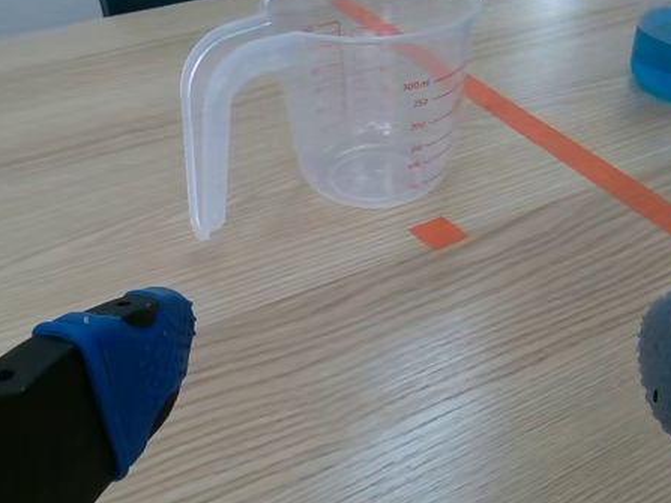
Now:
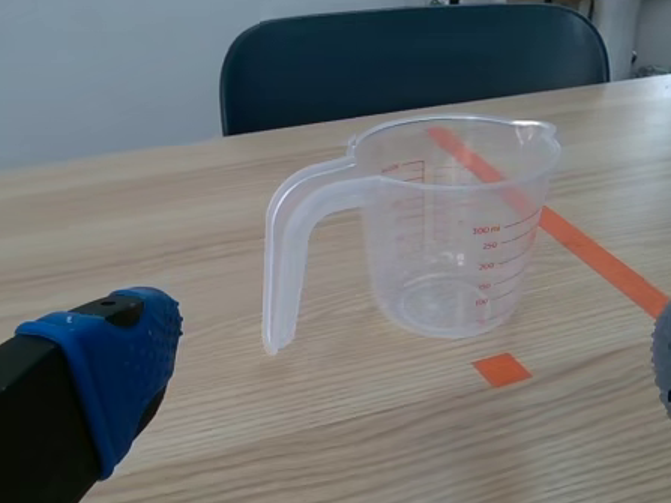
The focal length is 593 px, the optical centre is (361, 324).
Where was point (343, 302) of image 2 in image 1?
[269, 182]
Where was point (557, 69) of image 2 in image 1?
out of view
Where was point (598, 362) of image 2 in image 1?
[529, 218]
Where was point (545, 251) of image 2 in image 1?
[467, 116]
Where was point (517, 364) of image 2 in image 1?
[452, 226]
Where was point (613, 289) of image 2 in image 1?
[536, 147]
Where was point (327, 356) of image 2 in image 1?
[262, 237]
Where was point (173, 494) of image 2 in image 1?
hidden
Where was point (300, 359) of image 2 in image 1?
[234, 243]
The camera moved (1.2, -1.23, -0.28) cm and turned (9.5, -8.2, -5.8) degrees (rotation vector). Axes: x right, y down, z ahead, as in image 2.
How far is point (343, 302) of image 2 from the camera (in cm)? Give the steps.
In image 1: (269, 182)
Lens distortion: small
Without the rotation = (269, 182) rotated by (-9.5, 8.2, 5.8) degrees = (365, 280)
Parallax in x = 365 - 343 = 22 px
Pixels from centre = 365 - 361 = 4 px
Depth = (focal length * move right - pixels from centre * move ahead) / parallax = (593 * 1.2 - 4 * (-0.28)) / 22 = (711.6 - (-1.12)) / 22 = 712.72 / 22 = 32.4 cm
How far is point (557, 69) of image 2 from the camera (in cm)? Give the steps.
In image 1: out of view, so can't triangulate
Estimated depth ≈ 66.6 cm
